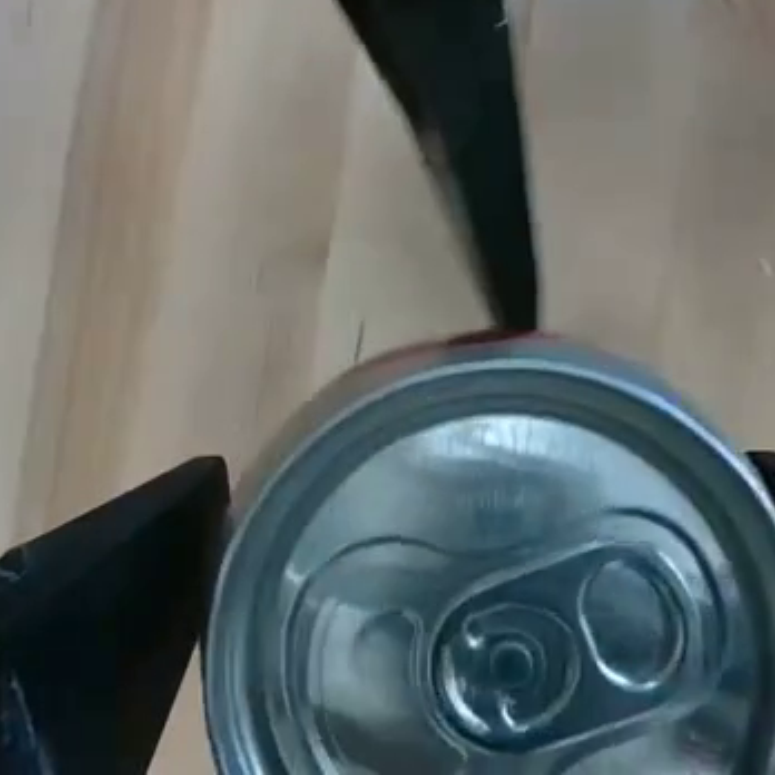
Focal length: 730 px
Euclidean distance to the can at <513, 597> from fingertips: 24 millimeters.
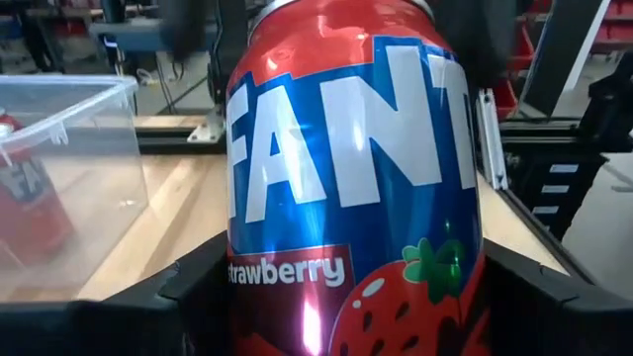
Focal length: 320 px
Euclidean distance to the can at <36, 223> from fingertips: 257 millimeters.
